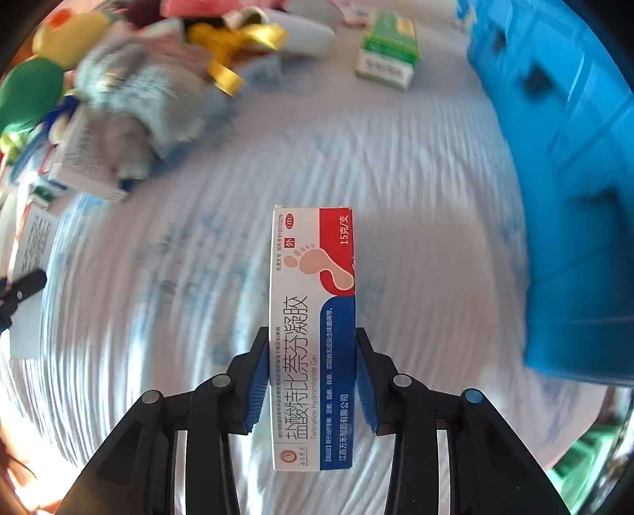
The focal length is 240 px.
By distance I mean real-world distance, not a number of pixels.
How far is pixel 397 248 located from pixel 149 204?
0.196m

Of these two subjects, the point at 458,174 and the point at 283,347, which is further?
the point at 458,174

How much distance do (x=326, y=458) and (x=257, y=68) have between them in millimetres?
310

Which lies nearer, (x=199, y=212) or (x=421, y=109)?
(x=199, y=212)

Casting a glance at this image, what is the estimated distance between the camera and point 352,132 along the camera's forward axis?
6.94 inches

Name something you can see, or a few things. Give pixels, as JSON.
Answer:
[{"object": "blue crate", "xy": [562, 159]}]

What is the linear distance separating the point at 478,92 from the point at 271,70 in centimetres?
26.9

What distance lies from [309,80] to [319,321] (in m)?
0.227

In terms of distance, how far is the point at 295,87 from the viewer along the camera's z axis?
7.38 inches

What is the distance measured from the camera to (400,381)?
0.238 feet

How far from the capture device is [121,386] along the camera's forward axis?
0.130 m

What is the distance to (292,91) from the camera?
0.611 ft

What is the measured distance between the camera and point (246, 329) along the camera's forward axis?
0.144m

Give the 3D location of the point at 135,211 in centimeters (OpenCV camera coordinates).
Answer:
(-15.1, -5.0, 16.6)

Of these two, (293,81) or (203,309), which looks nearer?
(203,309)

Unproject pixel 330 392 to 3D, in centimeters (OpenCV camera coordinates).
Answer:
(0.8, 5.3, 9.8)

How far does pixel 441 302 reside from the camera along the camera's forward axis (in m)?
0.142

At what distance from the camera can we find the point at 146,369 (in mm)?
135
